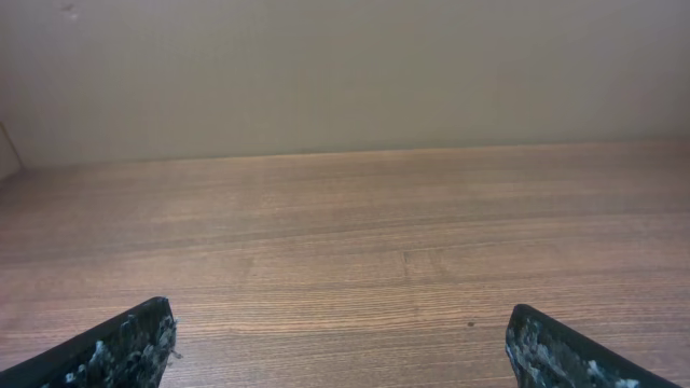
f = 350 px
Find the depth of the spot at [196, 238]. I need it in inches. 16.4
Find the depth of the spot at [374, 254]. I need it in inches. 15.0
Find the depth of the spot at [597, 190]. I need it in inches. 19.1
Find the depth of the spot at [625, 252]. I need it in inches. 14.5
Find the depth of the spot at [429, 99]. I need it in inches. 23.6
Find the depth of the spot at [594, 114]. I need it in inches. 24.5
